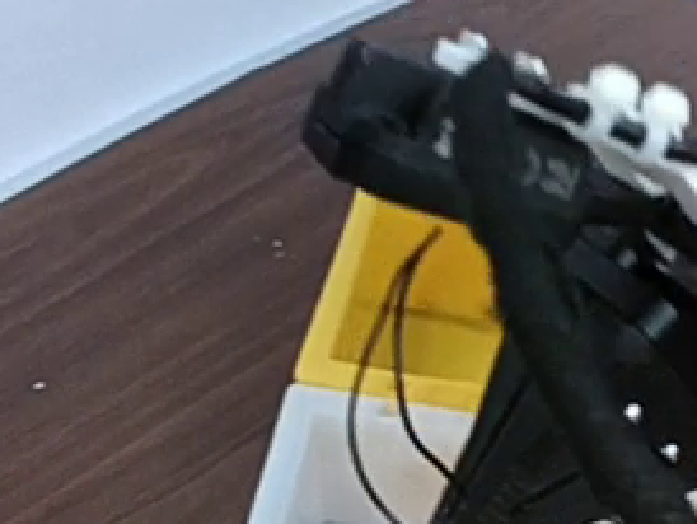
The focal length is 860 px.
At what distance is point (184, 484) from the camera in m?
0.349

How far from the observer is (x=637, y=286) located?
17.9 cm

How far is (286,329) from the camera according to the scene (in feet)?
1.340

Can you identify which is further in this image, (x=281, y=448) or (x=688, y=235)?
(x=281, y=448)

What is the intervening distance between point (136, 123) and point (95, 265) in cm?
12.8

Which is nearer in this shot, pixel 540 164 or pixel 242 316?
pixel 540 164

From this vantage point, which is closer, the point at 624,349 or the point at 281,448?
the point at 624,349

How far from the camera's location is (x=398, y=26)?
0.622m

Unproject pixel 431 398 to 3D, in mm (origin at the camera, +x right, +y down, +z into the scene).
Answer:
(27, 46, 285)

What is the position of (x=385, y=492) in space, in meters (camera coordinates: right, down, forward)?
(0.012, 0.082, 0.299)

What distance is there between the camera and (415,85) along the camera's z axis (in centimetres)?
14.1

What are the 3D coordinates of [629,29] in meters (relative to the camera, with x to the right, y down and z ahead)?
(0.216, -0.183, 0.626)

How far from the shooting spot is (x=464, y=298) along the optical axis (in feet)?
1.232

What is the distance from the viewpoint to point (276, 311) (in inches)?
16.41

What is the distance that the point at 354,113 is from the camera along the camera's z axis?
0.493 feet

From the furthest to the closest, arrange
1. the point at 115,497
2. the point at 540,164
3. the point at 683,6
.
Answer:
1. the point at 683,6
2. the point at 115,497
3. the point at 540,164

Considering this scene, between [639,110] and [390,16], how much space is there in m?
0.510

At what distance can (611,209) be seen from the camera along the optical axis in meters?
0.165

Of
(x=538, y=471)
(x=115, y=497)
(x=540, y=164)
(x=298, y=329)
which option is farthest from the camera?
(x=298, y=329)

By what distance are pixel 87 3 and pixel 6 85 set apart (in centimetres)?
6.8

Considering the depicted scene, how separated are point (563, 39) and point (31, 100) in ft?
1.244

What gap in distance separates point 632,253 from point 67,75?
1.367 feet

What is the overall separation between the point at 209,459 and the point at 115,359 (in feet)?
0.242
